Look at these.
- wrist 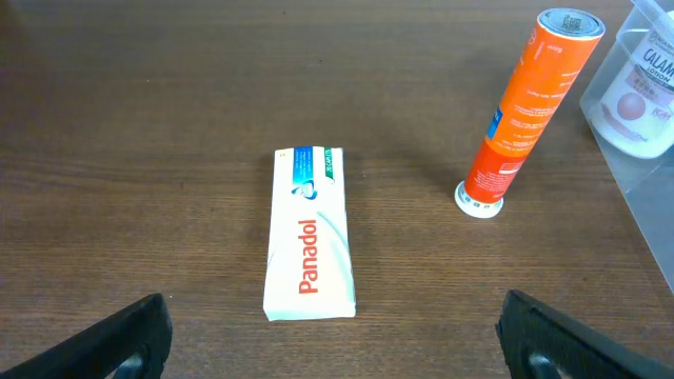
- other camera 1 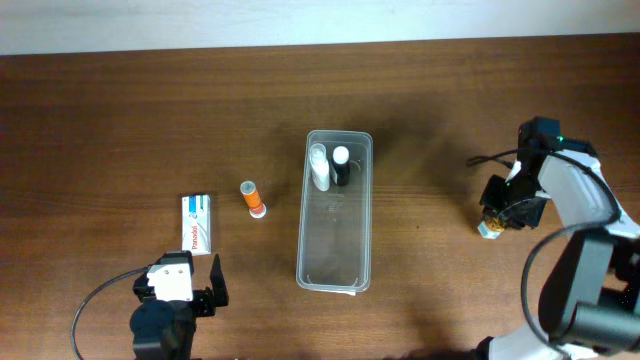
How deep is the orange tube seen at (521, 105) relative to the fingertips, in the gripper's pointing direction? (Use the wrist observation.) 4.3 inches.
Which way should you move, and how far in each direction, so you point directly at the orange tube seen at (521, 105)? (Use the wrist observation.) Right: 3.8 inches and up: 1.3 inches.
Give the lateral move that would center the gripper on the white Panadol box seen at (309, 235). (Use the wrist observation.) Left: 0.7 inches.
